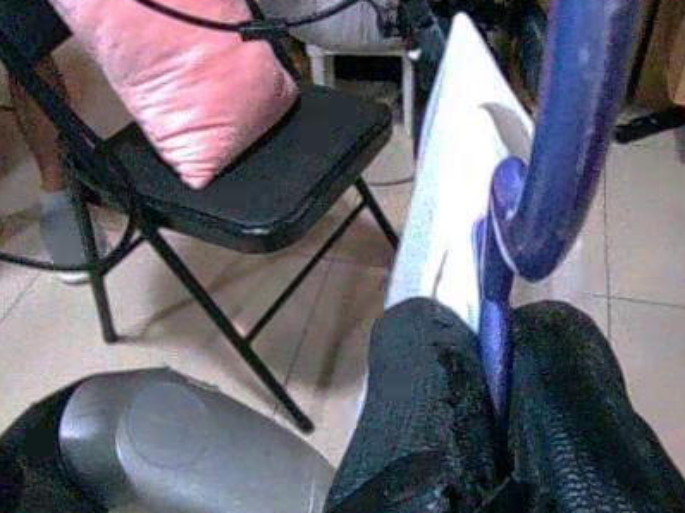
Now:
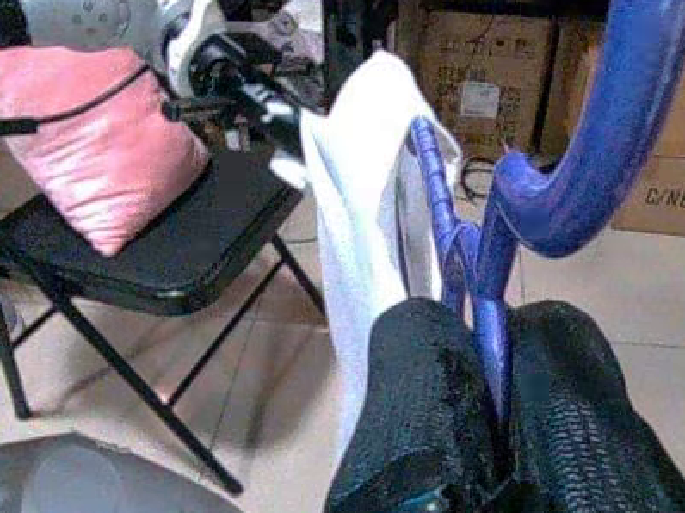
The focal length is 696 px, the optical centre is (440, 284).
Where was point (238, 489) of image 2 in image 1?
[309, 427]
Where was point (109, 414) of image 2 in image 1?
[190, 343]
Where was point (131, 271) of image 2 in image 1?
[217, 205]
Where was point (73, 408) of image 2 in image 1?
[156, 335]
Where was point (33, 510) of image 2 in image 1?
[126, 442]
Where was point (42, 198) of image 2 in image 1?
[135, 128]
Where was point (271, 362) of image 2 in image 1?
[347, 304]
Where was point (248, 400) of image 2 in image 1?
[323, 340]
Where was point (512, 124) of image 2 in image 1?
hidden
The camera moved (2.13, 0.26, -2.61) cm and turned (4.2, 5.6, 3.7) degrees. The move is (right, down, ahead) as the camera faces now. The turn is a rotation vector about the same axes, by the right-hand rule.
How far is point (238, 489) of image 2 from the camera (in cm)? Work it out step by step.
Same point in image 1: (309, 427)
Lens distortion: small
Without the rotation = (309, 427) rotated by (-4.2, -5.6, -3.7) degrees = (246, 496)
Parallax in x = 246 − 238 = 8 px, too small to triangulate
Depth ≈ 103.4 cm
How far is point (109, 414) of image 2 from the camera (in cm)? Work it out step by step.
Same point in image 1: (190, 343)
Lens distortion: small
Without the rotation = (190, 343) rotated by (-4.2, -5.6, -3.7) degrees = (113, 418)
Parallax in x = 113 − 109 = 4 px, too small to triangulate
Depth ≈ 116.5 cm
